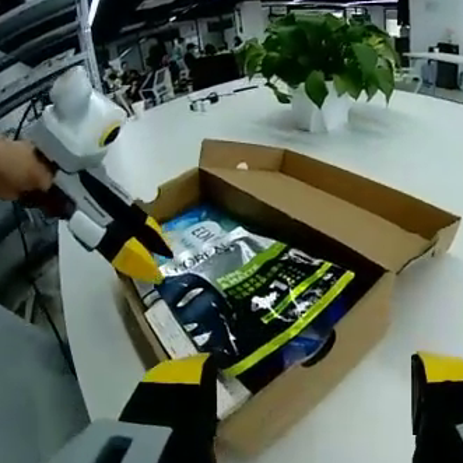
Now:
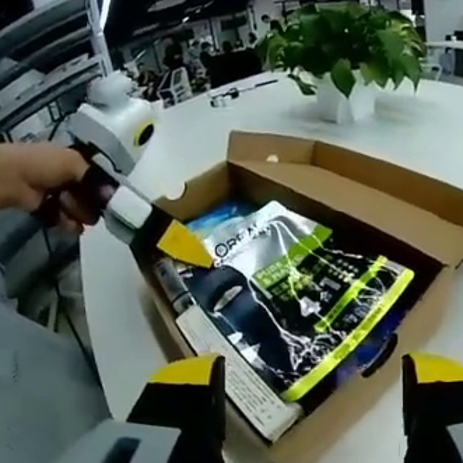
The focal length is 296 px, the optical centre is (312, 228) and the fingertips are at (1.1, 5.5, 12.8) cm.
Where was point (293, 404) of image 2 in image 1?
[243, 390]
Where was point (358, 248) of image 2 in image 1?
[310, 253]
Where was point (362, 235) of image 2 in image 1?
[315, 242]
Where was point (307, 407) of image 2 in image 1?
[253, 391]
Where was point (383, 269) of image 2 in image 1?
[327, 273]
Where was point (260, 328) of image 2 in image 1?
[214, 320]
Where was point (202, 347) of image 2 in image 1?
[167, 339]
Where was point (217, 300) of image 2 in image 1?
[180, 298]
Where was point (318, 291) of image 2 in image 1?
[268, 292]
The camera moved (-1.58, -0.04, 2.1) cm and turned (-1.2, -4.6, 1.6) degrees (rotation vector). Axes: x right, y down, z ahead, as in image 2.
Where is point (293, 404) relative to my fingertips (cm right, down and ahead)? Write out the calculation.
Match in image 1: (243, 390)
Lens distortion: large, but it has little effect on this depth
With the camera's turn undone = (243, 390) rotated by (1.2, 4.6, -1.6) degrees = (273, 381)
Parallax in y = 381 − 404 = -23 px
Pixels from centre = 381 − 228 = 153 px
Depth = (focal length × move down − pixels from centre × move ahead) / parallax = (296 × (-0.04) − 153 × 2.1) / (-23) = (-11.84 − 321.3) / (-23) = -333.14 / (-23) = 14.5 cm
Right of the camera ≈ -1.1 cm
Down from the camera ≈ 9.9 cm
From the fingertips = (right, down, depth) − fingertips = (-1.1, 9.9, 14.5) − (1.1, 5.5, 12.8) = (-2.2, 4.4, 1.7) cm
Would closing now pinch that exact spot? no
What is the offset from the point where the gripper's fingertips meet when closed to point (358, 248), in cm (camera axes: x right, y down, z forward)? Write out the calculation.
Match in image 1: (310, 253)
Lens distortion: small
With the camera's turn undone = (310, 253) rotated by (1.2, 4.6, -1.6) degrees = (334, 247)
Parallax in x = 334 − 358 = -24 px
Pixels from centre = 334 − 312 = 22 px
Depth = (focal length × move right − pixels from centre × move ahead) / parallax = (296 × (-1.58) − 22 × 2.1) / (-24) = (-467.68 − 46.2) / (-24) = -513.88 / (-24) = 21.4 cm
Right of the camera = (x − centre x) × depth / focal length = (358 − 312) × 21.4 / 296 = 3.3 cm
Down from the camera = (y − centre y) × depth / focal length = (248 − 228) × 21.4 / 296 = 1.4 cm
From the fingertips = (right, down, depth) − fingertips = (3.3, 1.4, 21.4) − (1.1, 5.5, 12.8) = (2.2, -4.1, 8.6) cm
Would closing now pinch that exact spot? no
